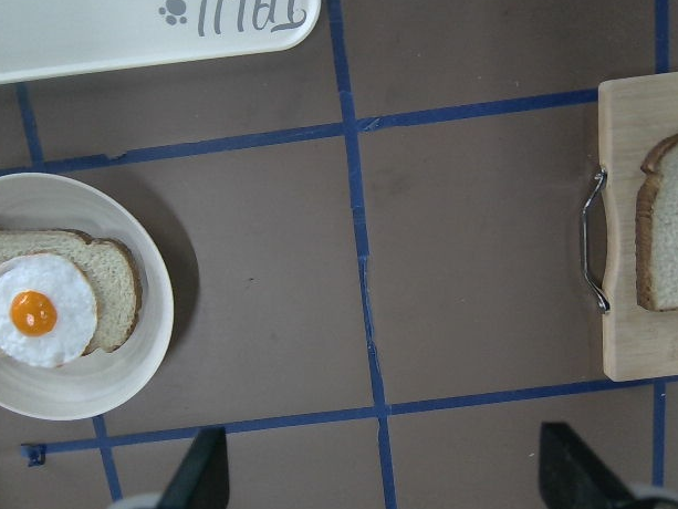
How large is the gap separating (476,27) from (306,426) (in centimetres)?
34.8

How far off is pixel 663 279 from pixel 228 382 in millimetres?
355

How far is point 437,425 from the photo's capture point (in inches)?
17.48

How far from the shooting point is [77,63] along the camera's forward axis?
0.384 meters

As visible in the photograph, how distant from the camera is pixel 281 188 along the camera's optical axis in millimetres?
403

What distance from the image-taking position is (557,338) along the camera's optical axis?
426mm

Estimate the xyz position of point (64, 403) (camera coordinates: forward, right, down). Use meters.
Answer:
(0.427, -0.227, 0.123)

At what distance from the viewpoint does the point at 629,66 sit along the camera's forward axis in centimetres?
38.0

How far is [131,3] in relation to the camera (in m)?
0.374

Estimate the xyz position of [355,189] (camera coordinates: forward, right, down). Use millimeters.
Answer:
(403, 13, -51)

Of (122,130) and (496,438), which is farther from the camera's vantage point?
(496,438)

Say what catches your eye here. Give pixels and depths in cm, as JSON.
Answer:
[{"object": "plate", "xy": [85, 393], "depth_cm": 42.9}]

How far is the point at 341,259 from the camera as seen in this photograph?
41.5 cm

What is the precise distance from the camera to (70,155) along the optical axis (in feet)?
1.316

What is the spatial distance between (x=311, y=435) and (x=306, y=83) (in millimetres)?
292

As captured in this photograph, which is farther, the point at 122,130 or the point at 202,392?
the point at 202,392

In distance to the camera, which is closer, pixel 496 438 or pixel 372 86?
pixel 372 86

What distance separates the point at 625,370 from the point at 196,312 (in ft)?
1.159
